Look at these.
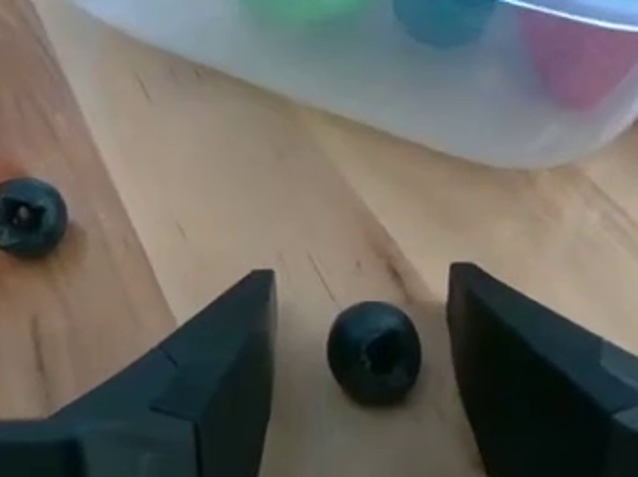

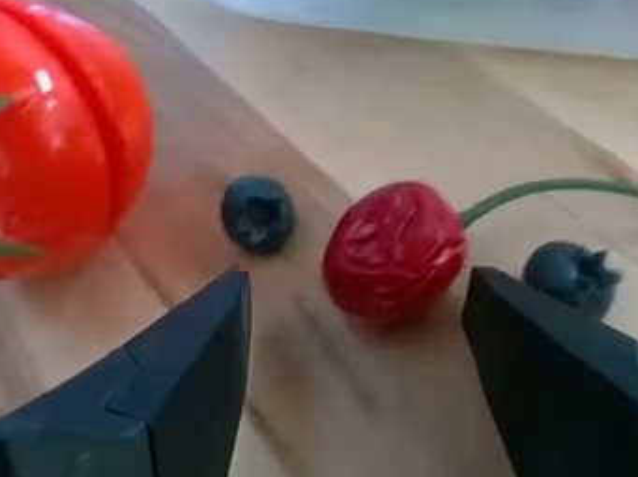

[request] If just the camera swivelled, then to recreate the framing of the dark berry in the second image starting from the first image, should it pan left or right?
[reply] right
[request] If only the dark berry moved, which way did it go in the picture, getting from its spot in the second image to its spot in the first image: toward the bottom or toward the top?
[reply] toward the bottom
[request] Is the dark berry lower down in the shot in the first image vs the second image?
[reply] yes
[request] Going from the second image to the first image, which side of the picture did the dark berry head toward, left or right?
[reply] right
